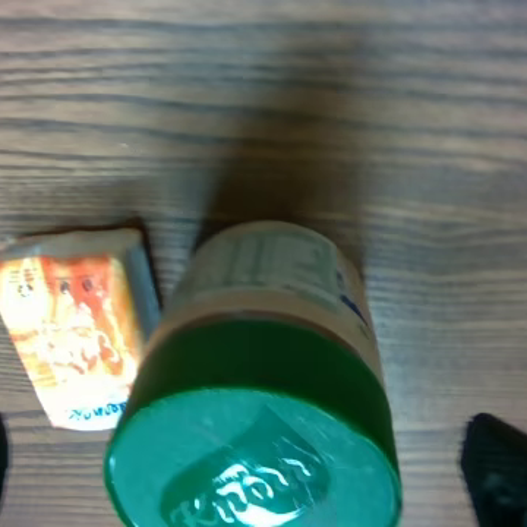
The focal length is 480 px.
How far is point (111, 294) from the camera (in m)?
0.153
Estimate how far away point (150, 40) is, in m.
0.142
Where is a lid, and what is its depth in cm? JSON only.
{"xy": [251, 445], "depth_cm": 9.6}
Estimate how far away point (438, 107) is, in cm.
14.0
